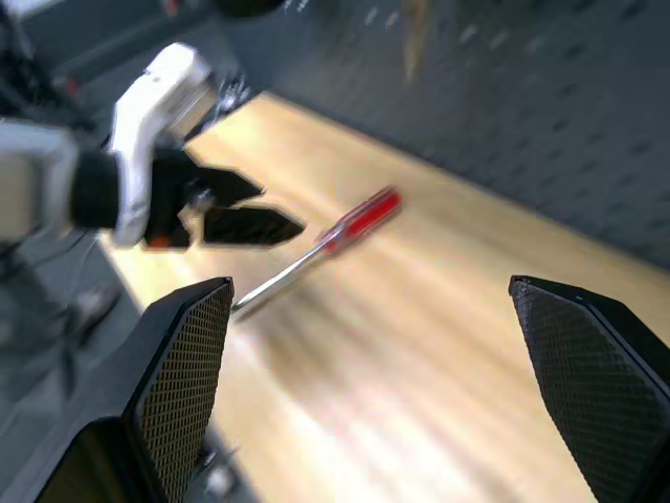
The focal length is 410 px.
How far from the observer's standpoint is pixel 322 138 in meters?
0.482

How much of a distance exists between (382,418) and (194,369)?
0.708ft

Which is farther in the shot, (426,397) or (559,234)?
(559,234)

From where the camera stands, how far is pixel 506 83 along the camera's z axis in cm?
27.7

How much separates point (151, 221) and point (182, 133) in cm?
5.3

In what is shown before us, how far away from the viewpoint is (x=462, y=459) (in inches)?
9.44

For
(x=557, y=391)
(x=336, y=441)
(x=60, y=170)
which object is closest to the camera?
(x=557, y=391)

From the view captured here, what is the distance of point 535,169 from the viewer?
1.001 feet

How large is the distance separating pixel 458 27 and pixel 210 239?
0.218 meters

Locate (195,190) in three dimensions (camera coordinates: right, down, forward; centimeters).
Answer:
(-8.1, -3.7, 24.8)

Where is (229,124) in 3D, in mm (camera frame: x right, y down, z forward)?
(-137, -174, 566)

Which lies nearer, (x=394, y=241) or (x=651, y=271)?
(x=651, y=271)

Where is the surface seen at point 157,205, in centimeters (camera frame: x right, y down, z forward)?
(-9.8, -2.6, 23.4)

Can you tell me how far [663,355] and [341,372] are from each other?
24.2cm

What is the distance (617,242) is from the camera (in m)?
0.288

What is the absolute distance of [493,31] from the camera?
0.259m

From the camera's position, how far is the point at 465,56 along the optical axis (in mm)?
287

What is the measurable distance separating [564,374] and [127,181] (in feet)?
0.711

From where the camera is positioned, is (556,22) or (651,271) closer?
(556,22)

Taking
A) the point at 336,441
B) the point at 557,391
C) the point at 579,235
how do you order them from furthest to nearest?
the point at 579,235
the point at 336,441
the point at 557,391

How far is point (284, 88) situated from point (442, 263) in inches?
13.98

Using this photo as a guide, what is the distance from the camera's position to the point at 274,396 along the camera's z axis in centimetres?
29.3

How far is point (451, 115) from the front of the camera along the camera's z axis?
33.7 centimetres
